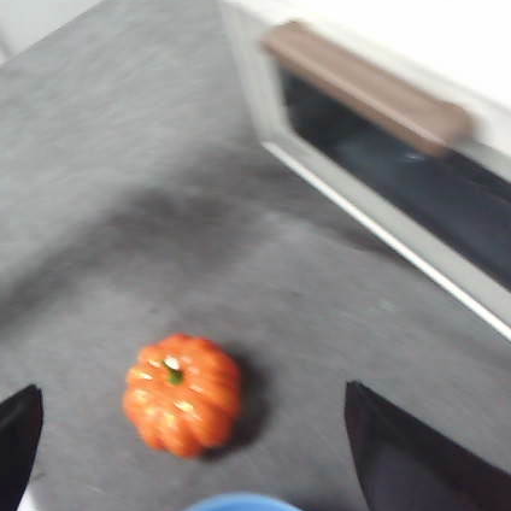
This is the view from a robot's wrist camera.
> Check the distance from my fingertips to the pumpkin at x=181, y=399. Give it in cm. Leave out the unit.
24.9
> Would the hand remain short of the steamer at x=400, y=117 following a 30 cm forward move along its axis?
no
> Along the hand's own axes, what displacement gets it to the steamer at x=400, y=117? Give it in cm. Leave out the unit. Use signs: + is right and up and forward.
[9.7, 4.7, 16.0]
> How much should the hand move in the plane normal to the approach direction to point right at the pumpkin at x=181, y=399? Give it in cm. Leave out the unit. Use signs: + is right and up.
[-0.8, -14.1]
